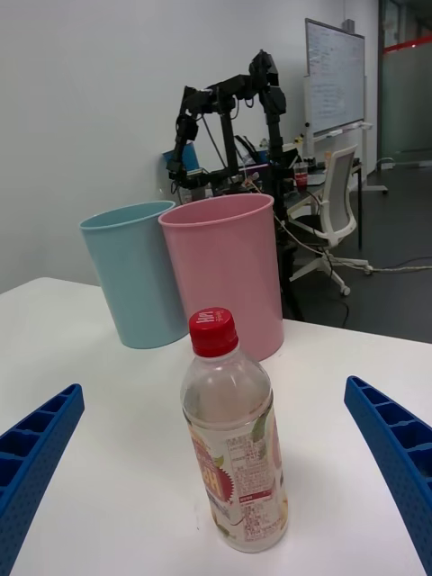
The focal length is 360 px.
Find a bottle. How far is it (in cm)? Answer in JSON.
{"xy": [234, 437], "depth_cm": 23.9}
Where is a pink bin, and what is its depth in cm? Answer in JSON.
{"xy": [224, 270], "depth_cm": 45.4}
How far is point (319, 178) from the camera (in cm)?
244.1
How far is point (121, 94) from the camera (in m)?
1.871
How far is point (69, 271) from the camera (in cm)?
176.3
